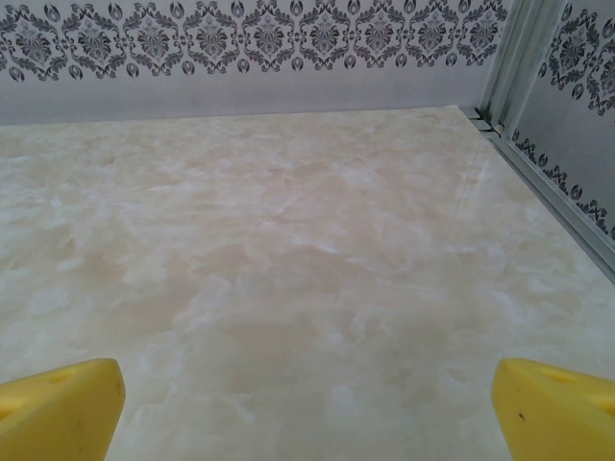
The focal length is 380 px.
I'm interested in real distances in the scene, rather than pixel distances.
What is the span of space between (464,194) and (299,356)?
19.6cm

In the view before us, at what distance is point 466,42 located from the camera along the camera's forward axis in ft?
1.341

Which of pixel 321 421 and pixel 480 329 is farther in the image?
pixel 480 329

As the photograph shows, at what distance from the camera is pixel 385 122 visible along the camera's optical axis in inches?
15.37

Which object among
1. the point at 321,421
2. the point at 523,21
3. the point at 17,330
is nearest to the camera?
the point at 321,421

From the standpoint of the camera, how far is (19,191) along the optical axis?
29.0cm

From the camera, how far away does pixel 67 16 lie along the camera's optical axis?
356 millimetres

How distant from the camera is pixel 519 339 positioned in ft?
0.695

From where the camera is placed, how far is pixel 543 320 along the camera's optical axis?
22.1 cm

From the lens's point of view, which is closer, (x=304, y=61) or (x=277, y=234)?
(x=277, y=234)

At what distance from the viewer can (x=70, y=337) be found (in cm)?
20.3

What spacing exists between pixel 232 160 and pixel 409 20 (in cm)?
24.1

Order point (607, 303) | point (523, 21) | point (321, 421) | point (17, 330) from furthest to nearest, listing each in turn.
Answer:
point (523, 21) → point (607, 303) → point (17, 330) → point (321, 421)

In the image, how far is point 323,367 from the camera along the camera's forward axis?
0.645 feet

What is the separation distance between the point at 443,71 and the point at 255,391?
40.0 centimetres

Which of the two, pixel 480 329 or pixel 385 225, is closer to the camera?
pixel 480 329

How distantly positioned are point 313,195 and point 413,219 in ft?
0.258

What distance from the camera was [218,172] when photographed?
0.317 m

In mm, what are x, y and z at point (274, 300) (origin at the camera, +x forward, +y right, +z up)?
(226, -20, -39)

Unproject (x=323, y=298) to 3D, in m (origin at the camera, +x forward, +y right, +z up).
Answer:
(0.228, 0.009, -0.038)

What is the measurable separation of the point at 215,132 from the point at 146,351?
231mm

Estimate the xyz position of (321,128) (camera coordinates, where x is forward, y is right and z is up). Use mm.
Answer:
(376, 13, 106)

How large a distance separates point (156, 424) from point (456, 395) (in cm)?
14.6
